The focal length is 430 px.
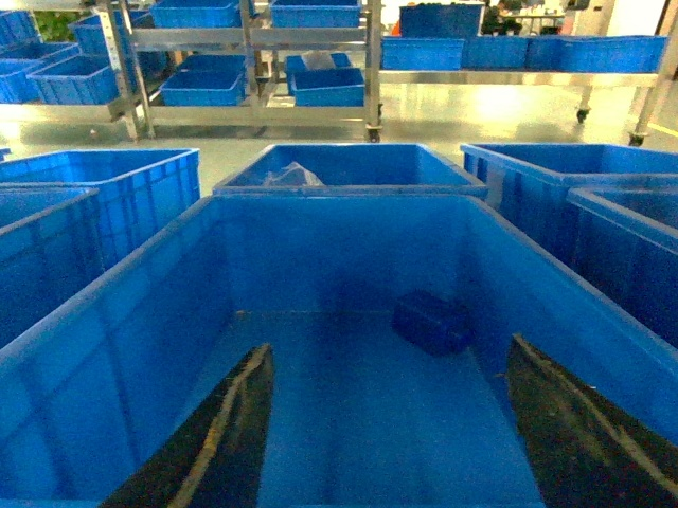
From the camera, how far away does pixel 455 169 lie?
657 mm

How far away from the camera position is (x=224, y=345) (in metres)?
0.489

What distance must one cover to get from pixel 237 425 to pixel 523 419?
61mm

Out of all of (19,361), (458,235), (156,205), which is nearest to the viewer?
(19,361)

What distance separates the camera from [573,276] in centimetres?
28.8

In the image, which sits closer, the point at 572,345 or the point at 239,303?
the point at 572,345

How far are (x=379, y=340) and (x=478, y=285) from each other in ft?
0.426

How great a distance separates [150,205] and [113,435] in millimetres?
533

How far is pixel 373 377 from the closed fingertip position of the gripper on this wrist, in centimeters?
35.7

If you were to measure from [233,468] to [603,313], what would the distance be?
0.235 meters

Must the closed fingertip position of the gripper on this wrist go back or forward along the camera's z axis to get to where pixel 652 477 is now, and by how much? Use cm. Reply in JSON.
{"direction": "back", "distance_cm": 3.9}

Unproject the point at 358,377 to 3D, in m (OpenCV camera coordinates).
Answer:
(0.010, 0.120, 0.444)

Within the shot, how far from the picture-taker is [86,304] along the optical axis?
0.816 feet

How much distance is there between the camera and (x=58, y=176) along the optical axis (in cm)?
92.7

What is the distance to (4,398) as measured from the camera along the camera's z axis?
7.34 inches

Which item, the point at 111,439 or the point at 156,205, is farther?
the point at 156,205

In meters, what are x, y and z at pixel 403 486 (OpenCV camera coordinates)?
(0.042, 0.175, 0.330)

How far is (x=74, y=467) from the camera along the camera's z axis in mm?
232

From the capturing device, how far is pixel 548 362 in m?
0.087

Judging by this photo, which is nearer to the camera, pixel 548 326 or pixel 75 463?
pixel 75 463

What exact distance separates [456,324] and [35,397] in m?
0.372

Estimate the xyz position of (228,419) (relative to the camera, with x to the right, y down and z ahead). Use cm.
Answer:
(-2.1, 2.7, 7.3)

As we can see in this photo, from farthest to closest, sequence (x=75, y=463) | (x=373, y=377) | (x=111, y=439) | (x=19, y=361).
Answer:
(x=373, y=377) → (x=111, y=439) → (x=75, y=463) → (x=19, y=361)

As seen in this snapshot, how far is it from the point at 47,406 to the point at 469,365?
371 millimetres

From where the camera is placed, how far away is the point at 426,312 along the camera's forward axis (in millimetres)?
474

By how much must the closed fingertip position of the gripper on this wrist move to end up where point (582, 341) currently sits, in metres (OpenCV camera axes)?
(0.134, 0.026, 0.160)

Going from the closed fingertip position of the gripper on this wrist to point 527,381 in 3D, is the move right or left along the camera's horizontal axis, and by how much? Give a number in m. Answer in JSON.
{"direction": "right", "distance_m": 0.029}
